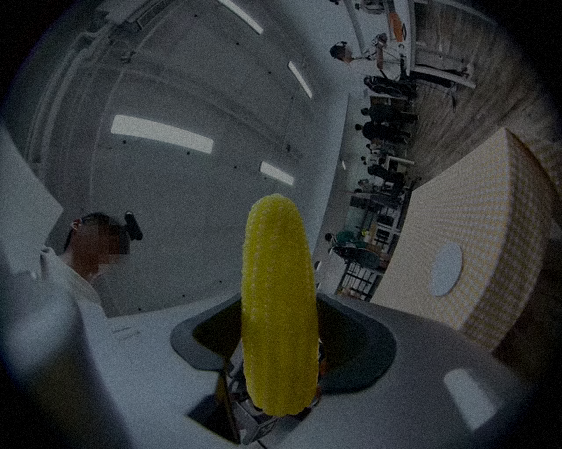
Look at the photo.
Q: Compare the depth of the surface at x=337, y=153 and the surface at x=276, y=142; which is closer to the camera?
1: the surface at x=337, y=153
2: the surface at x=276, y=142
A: 2
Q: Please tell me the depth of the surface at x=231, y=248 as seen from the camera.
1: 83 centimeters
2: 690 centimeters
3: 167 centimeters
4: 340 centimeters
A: 4
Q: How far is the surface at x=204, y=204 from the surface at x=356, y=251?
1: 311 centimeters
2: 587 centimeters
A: 1
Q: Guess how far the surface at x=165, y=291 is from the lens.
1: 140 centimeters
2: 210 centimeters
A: 2
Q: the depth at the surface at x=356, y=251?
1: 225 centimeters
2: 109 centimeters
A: 1
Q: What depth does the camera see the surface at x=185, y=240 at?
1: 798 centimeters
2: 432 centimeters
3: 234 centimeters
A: 3
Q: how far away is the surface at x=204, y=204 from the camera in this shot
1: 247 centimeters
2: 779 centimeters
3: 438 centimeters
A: 1
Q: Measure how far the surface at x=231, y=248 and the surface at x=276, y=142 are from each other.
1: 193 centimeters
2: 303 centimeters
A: 2
